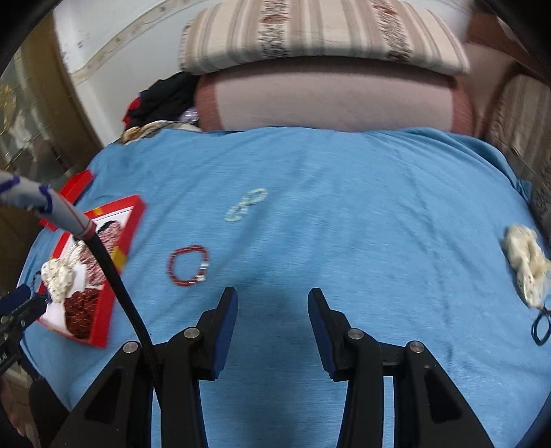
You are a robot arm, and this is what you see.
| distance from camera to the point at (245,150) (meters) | 0.404 |
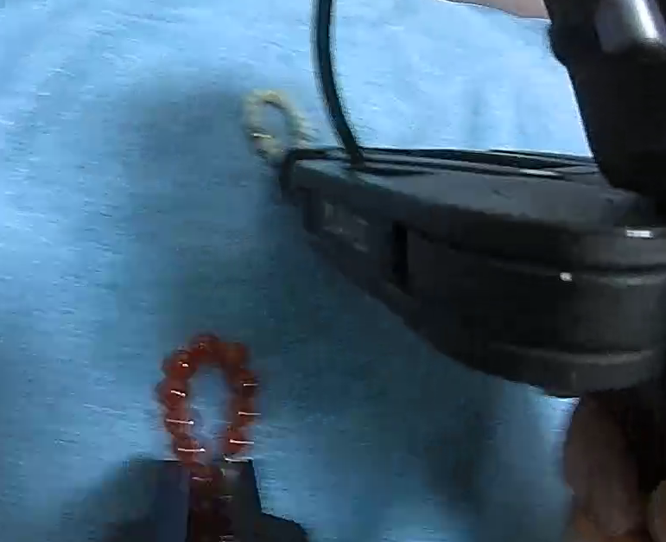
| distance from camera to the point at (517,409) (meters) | 0.161 |
